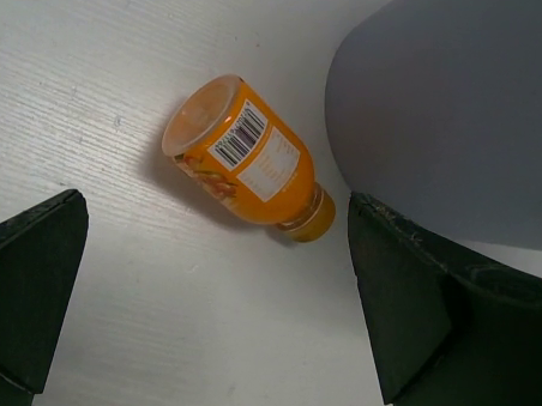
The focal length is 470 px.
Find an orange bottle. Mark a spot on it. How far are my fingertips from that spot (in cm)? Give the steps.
Where the fingertips would meet: pixel (214, 202), depth ~ 14.9 cm
Orange bottle: pixel (223, 138), depth ~ 25.2 cm
Ahead = object depth - fingertip depth = 25.2 - 14.9 = 10.3 cm
Right of the fingertips ~ 0.1 cm
Down from the fingertips ~ -2.3 cm
Distance = sqrt(ahead**2 + right**2 + down**2) = sqrt(10.3**2 + 0.1**2 + (-2.3)**2) = 10.6 cm
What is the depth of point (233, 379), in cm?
30.7
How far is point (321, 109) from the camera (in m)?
0.364
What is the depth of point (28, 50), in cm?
28.4
